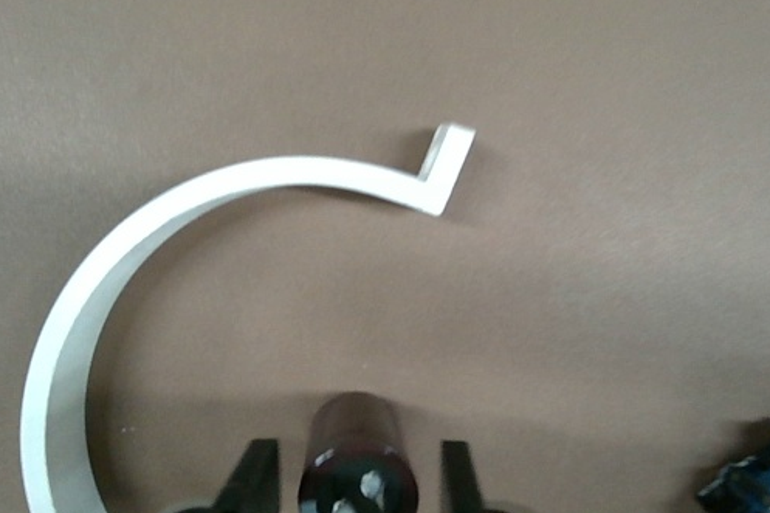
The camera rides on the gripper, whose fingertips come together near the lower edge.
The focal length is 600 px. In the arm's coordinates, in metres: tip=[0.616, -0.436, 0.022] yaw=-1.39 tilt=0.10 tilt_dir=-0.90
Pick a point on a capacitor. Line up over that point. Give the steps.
Capacitor: at (357, 495)
Where the gripper would land: (357, 495)
Offset right in the image ~ 0.000 m
Offset up in the image ~ 0.009 m
Image right, in the arm's axes = (cos(yaw), sin(yaw)) = (cos(-1.39), sin(-1.39)) = (0.180, -0.984)
Image up, in the arm's axes = (-sin(yaw), cos(yaw)) = (0.984, 0.180)
Move = offset right * image right + offset up * image up = 0.000 * (0.180, -0.984) + 0.009 * (0.984, 0.180) = (0.009, 0.002) m
New position = tip + move = (0.616, -0.436) + (0.009, 0.002) = (0.625, -0.434) m
Length of the move = sqrt(0.009**2 + 0.002**2) = 0.009 m
Lined up before the move (within 0.02 m)? 0.009 < 0.02, so yes
